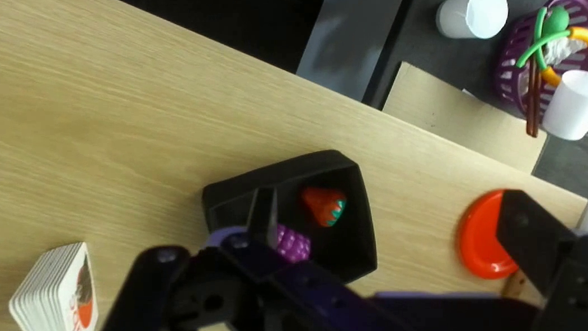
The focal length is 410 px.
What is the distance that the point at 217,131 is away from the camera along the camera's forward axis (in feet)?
1.48

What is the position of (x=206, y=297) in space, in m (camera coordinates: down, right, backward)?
(0.036, -0.024, -0.115)

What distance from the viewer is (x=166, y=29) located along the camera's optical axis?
0.41 metres

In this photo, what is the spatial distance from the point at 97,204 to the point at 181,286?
0.38 meters

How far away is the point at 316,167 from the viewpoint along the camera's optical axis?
429 millimetres

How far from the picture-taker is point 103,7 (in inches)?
15.43

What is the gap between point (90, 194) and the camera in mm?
433

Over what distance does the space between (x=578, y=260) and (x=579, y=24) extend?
0.76 m

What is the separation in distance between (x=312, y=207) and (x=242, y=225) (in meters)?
0.08

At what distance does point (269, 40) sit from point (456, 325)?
120.6 centimetres

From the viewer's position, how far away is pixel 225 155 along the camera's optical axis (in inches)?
18.05

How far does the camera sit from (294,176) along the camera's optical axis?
0.42 meters

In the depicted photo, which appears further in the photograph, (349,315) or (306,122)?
(306,122)

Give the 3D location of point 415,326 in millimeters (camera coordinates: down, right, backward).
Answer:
(31, 24, -80)

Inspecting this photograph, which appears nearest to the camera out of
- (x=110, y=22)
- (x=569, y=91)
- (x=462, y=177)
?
(x=110, y=22)

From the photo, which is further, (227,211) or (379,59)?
(379,59)

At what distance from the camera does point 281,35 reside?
122.1 centimetres

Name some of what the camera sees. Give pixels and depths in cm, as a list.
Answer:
- red fruit (323, 205): 45.6 cm
- purple fruit (294, 244): 46.2 cm
